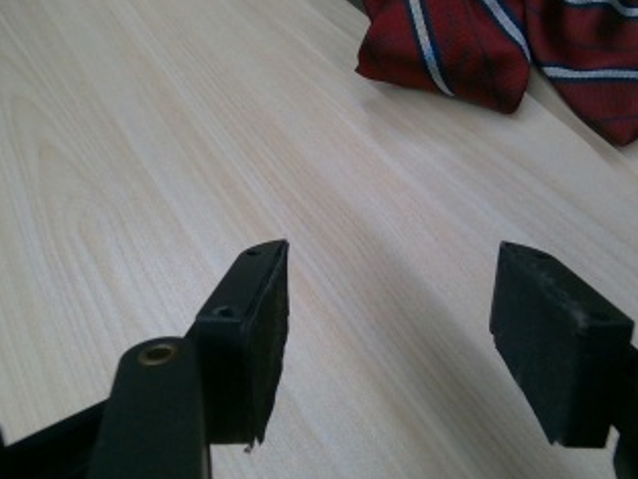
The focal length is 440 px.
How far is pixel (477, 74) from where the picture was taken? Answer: roughly 16.0cm
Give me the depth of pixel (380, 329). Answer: roughly 15.5cm
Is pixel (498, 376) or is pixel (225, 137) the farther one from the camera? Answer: pixel (225, 137)
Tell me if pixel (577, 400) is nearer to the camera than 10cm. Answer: yes
